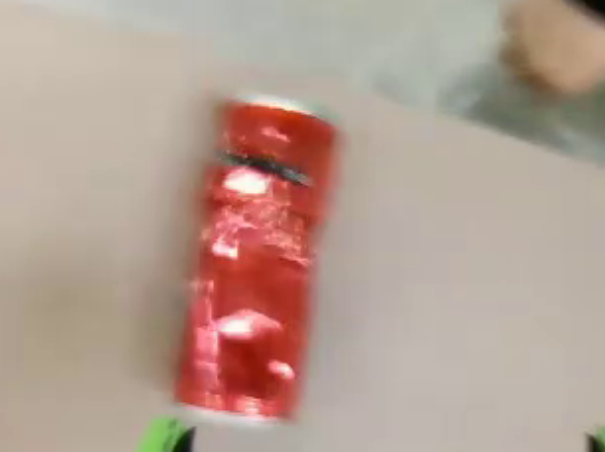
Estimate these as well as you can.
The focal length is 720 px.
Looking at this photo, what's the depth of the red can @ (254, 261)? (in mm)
About 280 mm from the camera.
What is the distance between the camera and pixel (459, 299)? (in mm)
Around 353 mm.
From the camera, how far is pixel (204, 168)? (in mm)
Somewhere near 324 mm.
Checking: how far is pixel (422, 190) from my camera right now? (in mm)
Maybe 353 mm.
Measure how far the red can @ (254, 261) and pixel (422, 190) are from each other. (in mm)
They're about 111 mm apart.
